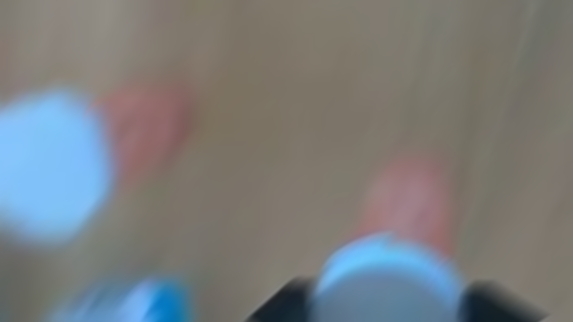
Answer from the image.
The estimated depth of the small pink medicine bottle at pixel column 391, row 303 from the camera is 10.0 centimetres.
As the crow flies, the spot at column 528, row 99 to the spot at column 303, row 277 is 9.7 centimetres.
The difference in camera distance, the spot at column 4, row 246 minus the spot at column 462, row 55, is 3.9 centimetres.
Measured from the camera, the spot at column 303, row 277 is 19.4 centimetres away.
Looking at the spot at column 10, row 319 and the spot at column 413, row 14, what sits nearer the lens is the spot at column 413, row 14.
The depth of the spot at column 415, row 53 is 17.2 centimetres.
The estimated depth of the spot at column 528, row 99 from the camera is 21.2 centimetres.
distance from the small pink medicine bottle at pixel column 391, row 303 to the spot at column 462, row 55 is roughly 9.2 centimetres
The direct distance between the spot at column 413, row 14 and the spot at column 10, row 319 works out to 16.2 centimetres.
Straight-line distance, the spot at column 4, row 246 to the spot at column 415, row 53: 14.2 centimetres.
